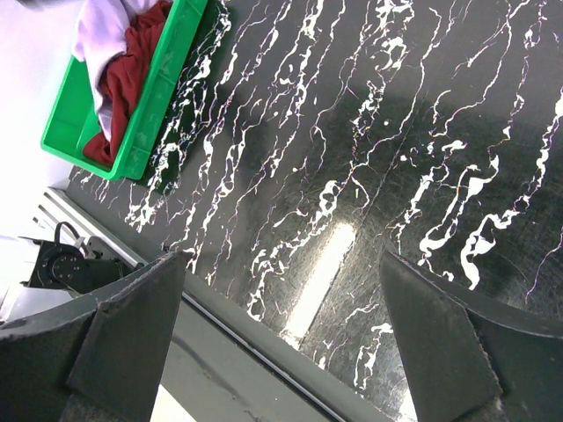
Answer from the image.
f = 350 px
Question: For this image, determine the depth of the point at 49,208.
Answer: 70.5 cm

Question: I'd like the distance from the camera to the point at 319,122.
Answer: 44.6 cm

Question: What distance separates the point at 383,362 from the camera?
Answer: 36.4 cm

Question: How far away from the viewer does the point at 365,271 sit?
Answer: 38.8 cm

